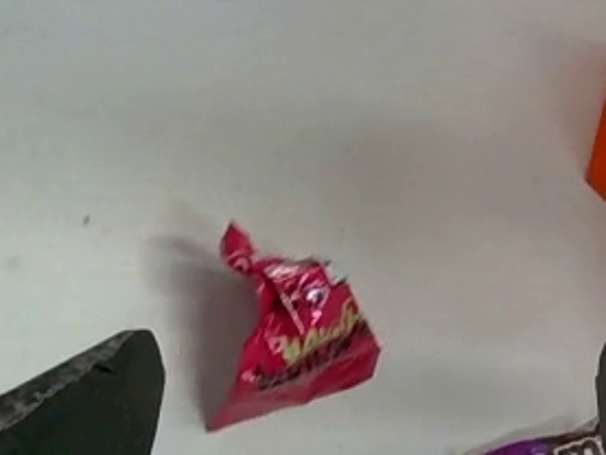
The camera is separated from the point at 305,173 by 39.2cm.
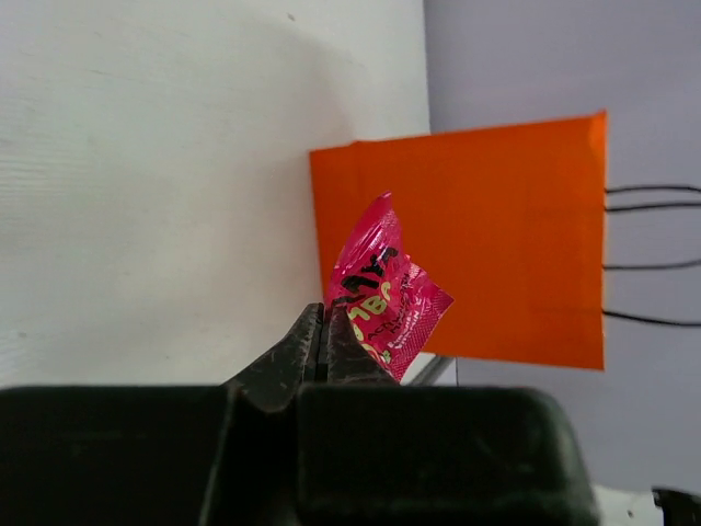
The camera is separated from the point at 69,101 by 24.5cm.
